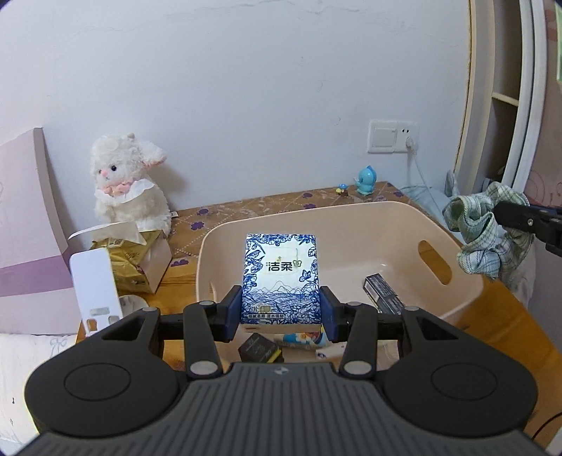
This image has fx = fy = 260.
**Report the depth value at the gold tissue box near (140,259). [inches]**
Approx. 14 inches.

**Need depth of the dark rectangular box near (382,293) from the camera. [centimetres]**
Approx. 34 centimetres.

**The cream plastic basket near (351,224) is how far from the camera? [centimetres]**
Approx. 37 centimetres.

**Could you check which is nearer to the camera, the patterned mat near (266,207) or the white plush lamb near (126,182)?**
The white plush lamb.

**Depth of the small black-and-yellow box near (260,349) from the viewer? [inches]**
Approx. 11 inches.

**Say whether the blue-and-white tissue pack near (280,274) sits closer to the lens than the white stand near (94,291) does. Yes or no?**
Yes.

